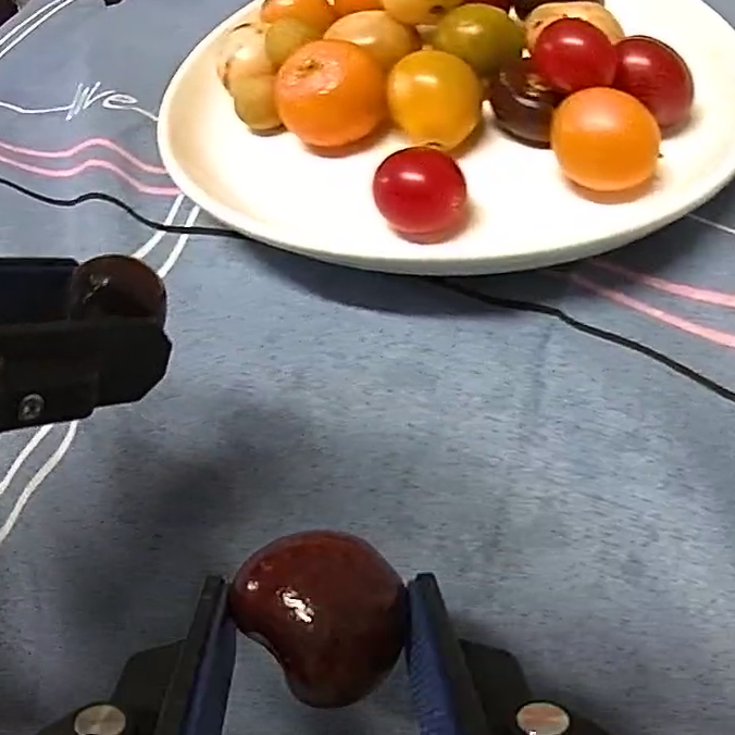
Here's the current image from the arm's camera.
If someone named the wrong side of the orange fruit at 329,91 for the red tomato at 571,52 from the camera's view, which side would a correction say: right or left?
right
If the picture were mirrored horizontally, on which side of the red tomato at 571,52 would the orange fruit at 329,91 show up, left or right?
right
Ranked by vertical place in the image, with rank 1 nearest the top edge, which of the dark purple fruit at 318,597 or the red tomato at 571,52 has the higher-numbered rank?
the dark purple fruit
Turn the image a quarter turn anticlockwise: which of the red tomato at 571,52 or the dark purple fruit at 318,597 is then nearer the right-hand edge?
the dark purple fruit
